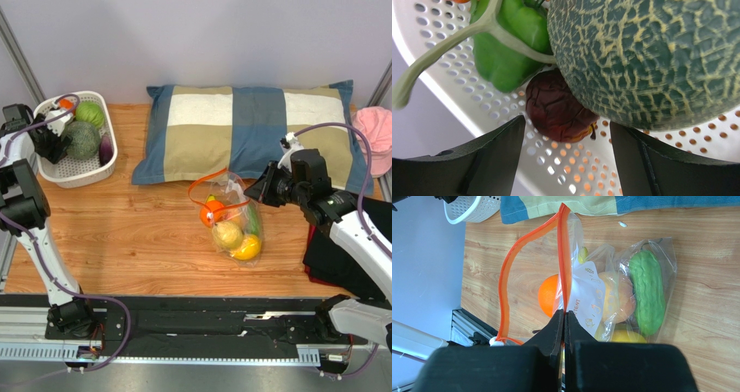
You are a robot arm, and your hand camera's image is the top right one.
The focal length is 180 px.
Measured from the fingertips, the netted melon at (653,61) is 9.4 cm away.
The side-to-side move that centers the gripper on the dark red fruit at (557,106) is 0.8 cm left.
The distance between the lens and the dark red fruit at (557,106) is 13.7 cm.
